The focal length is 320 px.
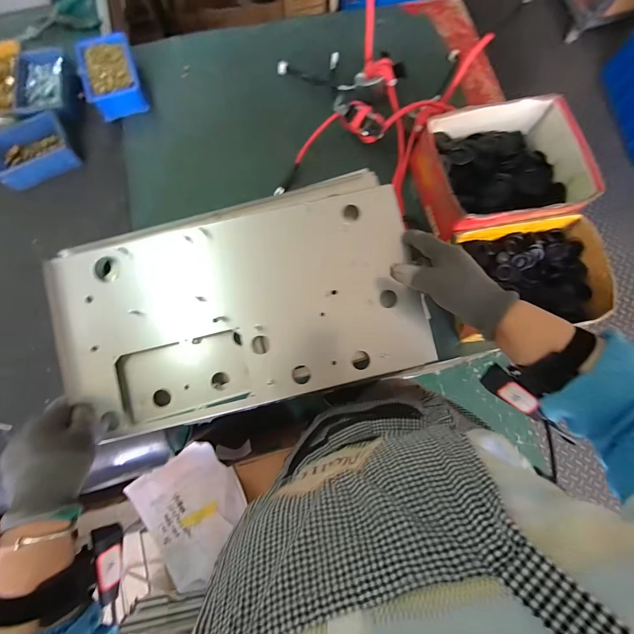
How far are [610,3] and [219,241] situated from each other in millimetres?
2248

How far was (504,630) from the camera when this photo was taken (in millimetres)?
148

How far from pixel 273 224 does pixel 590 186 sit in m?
0.527

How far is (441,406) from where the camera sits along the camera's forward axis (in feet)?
1.439

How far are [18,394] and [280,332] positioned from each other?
597 mm

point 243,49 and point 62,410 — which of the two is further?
point 243,49

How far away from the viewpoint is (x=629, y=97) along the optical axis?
1.490 m

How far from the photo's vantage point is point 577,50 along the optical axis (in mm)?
1658

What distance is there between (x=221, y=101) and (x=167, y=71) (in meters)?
0.134

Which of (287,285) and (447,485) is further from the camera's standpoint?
(287,285)

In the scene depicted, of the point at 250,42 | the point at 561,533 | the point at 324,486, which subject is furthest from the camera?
the point at 250,42

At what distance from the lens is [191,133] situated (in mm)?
672

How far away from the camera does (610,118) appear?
5.167 feet

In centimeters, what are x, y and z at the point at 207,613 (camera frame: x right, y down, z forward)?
(-7.5, 20.2, 21.9)

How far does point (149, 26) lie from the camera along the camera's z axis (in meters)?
1.274

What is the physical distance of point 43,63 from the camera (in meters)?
0.664

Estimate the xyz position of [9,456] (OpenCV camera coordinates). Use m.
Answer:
(-0.333, 0.151, 0.348)

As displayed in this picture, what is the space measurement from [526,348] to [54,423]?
51.5cm

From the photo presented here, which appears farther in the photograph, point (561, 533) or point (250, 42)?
point (250, 42)

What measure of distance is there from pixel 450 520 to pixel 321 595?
0.090m

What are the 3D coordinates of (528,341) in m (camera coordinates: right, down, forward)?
(0.216, 0.025, 0.329)

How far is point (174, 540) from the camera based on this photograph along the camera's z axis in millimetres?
668

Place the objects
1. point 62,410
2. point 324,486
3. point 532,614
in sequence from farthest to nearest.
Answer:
1. point 62,410
2. point 324,486
3. point 532,614
